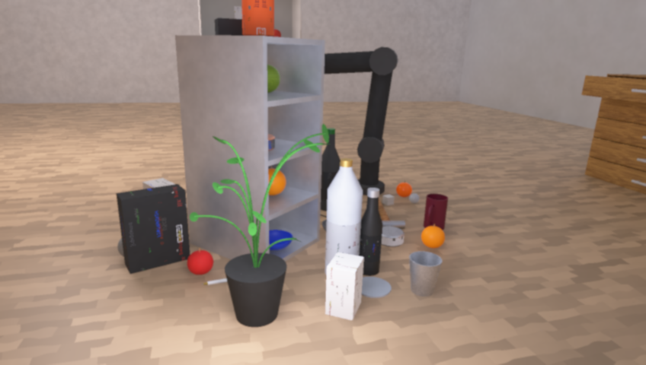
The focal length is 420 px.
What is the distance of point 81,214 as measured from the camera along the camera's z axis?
4.815 ft

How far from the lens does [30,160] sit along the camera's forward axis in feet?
6.922

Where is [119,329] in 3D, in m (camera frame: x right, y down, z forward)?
(-0.423, 0.306, 0.877)

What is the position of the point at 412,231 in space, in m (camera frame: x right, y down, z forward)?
(0.297, 0.163, 1.403)

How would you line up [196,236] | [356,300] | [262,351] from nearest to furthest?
[262,351] < [356,300] < [196,236]

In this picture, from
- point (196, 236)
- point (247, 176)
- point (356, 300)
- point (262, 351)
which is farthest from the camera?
point (196, 236)

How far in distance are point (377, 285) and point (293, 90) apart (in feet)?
1.939

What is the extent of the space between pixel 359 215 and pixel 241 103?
0.403 m

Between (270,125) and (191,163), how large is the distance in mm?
267

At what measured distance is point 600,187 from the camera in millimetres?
1946

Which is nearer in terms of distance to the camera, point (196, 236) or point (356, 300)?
point (356, 300)

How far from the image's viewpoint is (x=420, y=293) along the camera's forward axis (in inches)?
40.38

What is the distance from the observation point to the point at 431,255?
41.57 inches

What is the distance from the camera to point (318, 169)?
4.058ft

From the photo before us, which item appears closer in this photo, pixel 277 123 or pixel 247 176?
pixel 247 176

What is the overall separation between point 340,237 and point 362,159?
708 mm

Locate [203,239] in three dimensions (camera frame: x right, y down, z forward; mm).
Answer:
(-347, 165, 1229)

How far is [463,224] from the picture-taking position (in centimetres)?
147.2

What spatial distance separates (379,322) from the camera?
92.4 centimetres

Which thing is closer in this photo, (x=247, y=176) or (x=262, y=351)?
(x=262, y=351)

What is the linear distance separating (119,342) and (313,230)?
0.620 m

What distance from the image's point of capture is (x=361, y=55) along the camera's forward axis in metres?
1.615

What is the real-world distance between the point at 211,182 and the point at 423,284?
2.017ft
